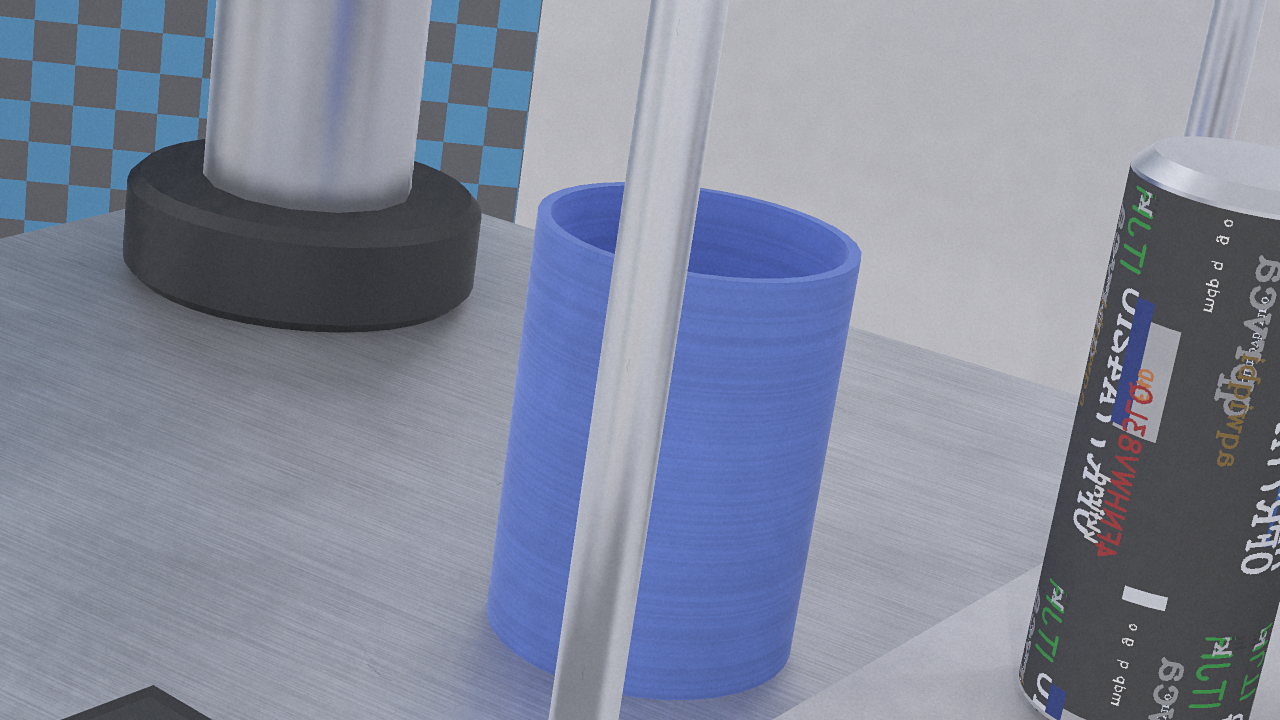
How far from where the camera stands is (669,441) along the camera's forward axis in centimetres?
51.0

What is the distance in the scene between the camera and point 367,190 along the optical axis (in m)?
0.755

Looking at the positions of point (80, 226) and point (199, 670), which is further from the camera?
point (80, 226)

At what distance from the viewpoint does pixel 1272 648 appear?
22.47 inches

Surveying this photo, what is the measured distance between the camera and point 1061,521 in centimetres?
50.3

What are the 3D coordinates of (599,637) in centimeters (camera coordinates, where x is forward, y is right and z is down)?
(41.6, -0.8, 5.2)

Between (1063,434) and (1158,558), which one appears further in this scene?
(1063,434)

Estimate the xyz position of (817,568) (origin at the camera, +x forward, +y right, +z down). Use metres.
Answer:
(0.617, 0.049, 0.058)

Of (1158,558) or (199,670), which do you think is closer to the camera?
(1158,558)

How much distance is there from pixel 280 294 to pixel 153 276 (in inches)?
1.92

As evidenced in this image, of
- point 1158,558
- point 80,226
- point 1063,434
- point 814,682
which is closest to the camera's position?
point 1158,558

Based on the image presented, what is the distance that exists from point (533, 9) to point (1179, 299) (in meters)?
2.257

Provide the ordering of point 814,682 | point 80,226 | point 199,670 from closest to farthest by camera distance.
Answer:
point 199,670 → point 814,682 → point 80,226

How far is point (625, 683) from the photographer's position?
0.531 meters

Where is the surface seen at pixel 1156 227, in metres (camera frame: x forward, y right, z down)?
(0.470, 0.109, -0.028)

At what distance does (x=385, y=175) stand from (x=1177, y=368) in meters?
0.355

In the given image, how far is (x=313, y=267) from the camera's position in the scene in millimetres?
728

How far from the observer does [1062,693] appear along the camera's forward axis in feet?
1.651

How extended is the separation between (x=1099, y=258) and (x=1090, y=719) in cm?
49.5

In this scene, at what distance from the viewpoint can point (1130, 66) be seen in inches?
37.08

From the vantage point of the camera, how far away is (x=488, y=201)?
2.749m

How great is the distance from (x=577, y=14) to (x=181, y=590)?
0.572 m

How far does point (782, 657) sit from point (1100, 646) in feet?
0.295
